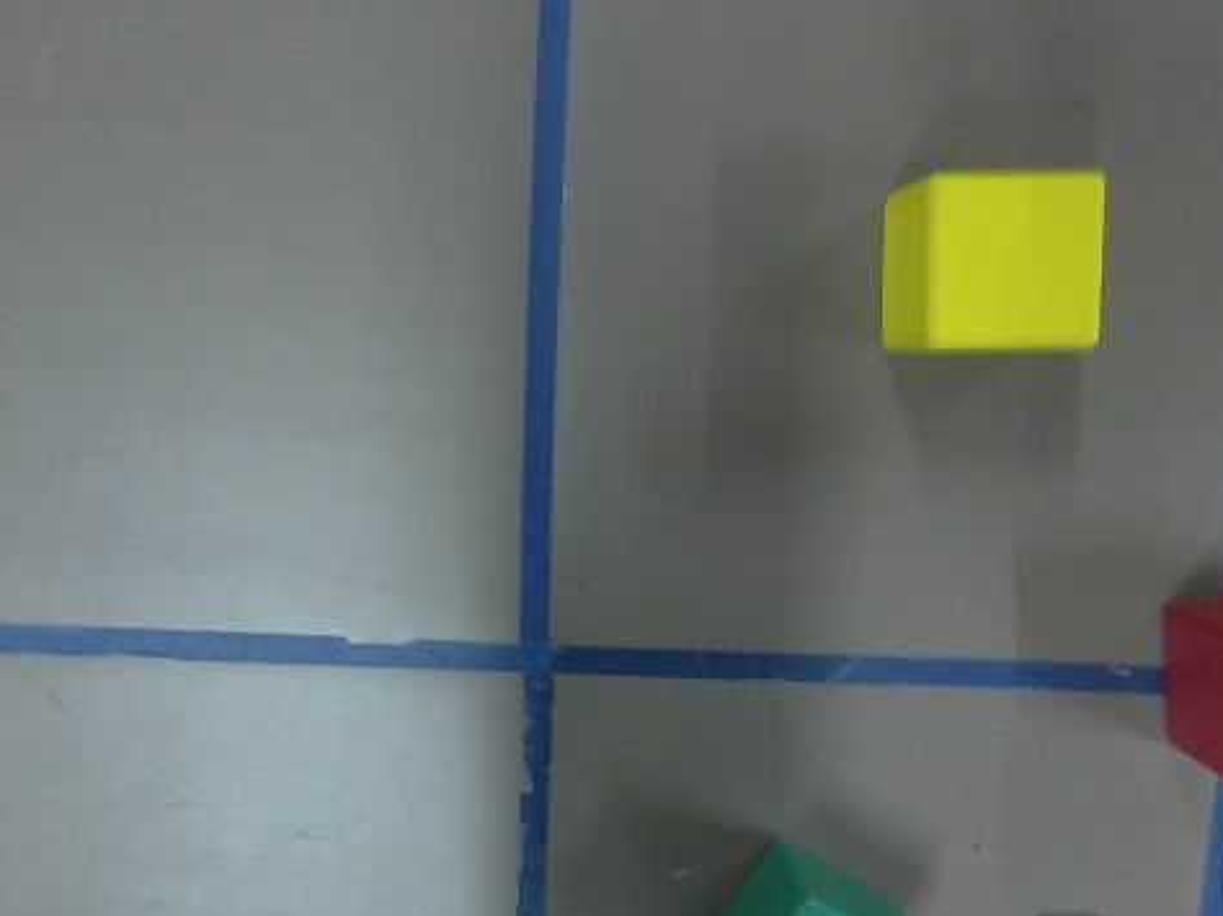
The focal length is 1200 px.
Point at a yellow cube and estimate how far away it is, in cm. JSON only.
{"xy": [989, 248], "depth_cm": 33.3}
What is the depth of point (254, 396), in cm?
38.4
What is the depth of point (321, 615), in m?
0.396
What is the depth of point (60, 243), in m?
0.376
